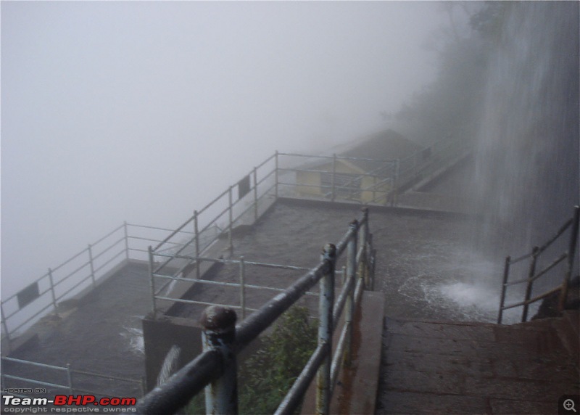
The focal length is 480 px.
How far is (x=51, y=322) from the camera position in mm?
10844

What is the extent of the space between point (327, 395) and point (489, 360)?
200 cm

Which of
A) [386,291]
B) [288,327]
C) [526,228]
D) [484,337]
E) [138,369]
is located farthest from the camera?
[526,228]

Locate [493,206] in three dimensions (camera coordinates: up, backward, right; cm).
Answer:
(3, -1414, 595)

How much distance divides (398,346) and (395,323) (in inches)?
16.9

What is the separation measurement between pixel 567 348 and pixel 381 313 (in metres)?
1.49

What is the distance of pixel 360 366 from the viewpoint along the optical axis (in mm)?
3414

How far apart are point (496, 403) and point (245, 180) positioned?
7664 mm

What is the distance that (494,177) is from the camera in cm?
1630

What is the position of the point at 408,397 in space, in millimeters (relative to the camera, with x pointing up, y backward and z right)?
(-1320, -3352, 822)

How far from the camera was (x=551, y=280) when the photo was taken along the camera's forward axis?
963 cm

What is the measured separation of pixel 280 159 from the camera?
176 ft

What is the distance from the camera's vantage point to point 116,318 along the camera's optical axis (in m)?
10.9

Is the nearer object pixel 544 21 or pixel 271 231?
pixel 271 231

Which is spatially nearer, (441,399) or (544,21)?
(441,399)

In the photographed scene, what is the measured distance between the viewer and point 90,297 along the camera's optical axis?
1188cm

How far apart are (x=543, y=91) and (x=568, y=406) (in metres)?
12.2

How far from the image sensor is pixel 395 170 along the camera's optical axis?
11.4 meters

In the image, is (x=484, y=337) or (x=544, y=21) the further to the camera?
(x=544, y=21)

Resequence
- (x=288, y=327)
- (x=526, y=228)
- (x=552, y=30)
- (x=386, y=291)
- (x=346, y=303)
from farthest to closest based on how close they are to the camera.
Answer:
1. (x=552, y=30)
2. (x=526, y=228)
3. (x=386, y=291)
4. (x=288, y=327)
5. (x=346, y=303)

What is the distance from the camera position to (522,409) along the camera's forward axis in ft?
10.6

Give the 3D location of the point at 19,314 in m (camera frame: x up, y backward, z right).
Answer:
(-13.90, -62.81, -35.10)

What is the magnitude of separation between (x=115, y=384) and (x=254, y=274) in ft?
11.2
